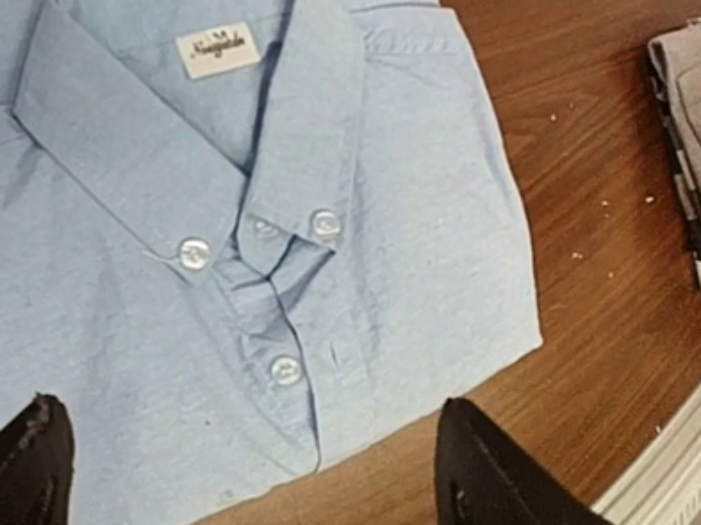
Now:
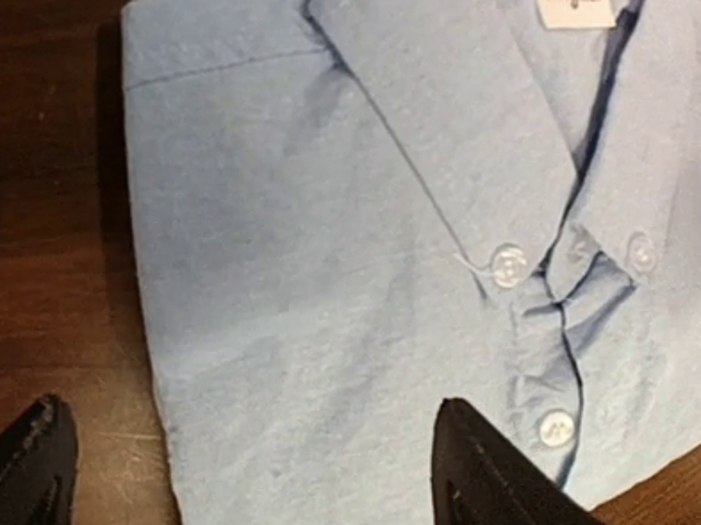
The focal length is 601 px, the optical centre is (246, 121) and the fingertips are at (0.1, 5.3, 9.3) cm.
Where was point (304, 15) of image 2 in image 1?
[11, 115]
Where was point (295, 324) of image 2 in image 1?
[40, 314]
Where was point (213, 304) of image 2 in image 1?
out of view
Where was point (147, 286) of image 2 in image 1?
out of view
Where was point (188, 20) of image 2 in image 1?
out of view
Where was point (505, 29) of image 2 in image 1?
[147, 90]
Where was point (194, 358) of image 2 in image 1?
out of view
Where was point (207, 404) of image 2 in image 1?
out of view
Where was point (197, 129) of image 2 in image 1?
out of view
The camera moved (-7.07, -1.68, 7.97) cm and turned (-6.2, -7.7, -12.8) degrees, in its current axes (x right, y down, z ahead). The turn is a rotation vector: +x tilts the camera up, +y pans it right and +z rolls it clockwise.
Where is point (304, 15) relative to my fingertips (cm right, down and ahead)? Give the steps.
In image 1: (11, 115)
Lens distortion: too large to triangulate
Estimated depth ≈ 14.8 cm
Right of the camera = (x − centre x) × depth ÷ focal length = (304 − 246) × 14.8 ÷ 601 = 1.4 cm
Down from the camera = (y − centre y) × depth ÷ focal length = (15 − 121) × 14.8 ÷ 601 = -2.6 cm
From the fingertips = (right, down, depth) − fingertips = (1.4, -2.6, 14.8) − (0.1, 5.3, 9.3) = (1.3, -7.9, 5.5) cm
Is that point where the fingertips would close? no
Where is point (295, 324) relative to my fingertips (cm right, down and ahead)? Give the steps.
In image 1: (40, 314)
Lens distortion: too large to triangulate
Estimated depth ≈ 13.9 cm
Right of the camera ≈ 1.2 cm
Down from the camera ≈ 4.9 cm
From the fingertips = (right, down, depth) − fingertips = (1.2, 4.9, 13.9) − (0.1, 5.3, 9.3) = (1.1, -0.4, 4.6) cm
Is that point where the fingertips would close? no
